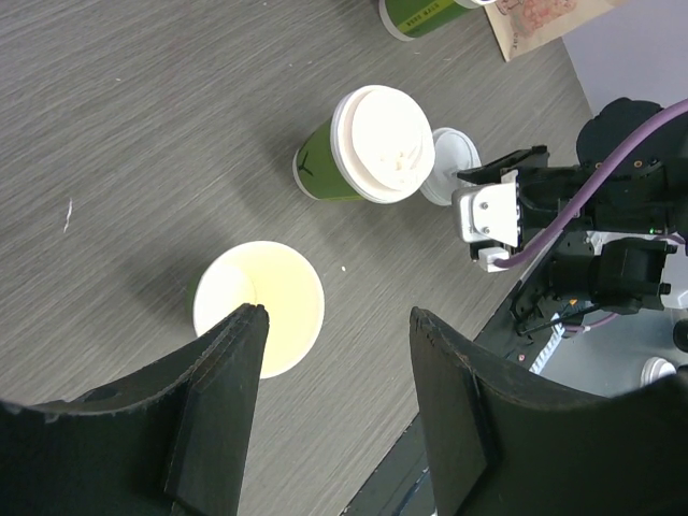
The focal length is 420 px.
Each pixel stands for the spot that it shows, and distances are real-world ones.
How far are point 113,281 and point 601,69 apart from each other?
74.3 centimetres

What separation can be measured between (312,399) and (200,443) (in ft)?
1.13

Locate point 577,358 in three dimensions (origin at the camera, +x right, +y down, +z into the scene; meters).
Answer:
(0.358, 0.151, 0.643)

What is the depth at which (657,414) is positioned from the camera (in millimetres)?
38

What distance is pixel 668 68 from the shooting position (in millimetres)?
611

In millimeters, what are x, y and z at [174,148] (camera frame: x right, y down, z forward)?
(-141, -92, 348)

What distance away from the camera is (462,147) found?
48.1cm

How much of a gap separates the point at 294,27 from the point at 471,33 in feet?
0.83

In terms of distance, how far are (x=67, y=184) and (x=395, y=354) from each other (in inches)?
13.48

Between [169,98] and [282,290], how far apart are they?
0.643 ft

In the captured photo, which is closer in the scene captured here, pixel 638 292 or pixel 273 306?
pixel 273 306

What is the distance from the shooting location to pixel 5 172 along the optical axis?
0.955 feet

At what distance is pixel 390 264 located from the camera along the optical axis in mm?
461

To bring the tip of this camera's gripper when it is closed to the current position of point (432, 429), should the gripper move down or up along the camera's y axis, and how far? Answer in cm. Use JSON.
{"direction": "down", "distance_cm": 2.7}

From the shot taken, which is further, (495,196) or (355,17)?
(355,17)

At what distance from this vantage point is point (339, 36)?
43.0cm

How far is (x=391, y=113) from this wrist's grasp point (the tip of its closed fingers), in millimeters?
210

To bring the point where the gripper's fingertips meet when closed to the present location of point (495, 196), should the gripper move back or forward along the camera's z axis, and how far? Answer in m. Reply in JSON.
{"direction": "forward", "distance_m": 0.172}

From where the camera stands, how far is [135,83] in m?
0.33

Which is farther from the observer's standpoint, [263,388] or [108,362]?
[263,388]

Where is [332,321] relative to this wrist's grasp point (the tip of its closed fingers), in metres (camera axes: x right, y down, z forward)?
(-0.009, 0.044, 0.275)

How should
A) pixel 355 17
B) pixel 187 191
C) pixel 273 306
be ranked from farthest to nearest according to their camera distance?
1. pixel 355 17
2. pixel 187 191
3. pixel 273 306

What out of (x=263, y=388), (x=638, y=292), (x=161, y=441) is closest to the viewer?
(x=161, y=441)

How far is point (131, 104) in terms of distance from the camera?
33.2 centimetres

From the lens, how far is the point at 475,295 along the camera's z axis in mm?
529

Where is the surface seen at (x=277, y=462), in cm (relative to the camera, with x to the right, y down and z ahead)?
(-6.3, 18.9, 39.3)

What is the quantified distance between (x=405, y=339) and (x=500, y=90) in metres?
0.35
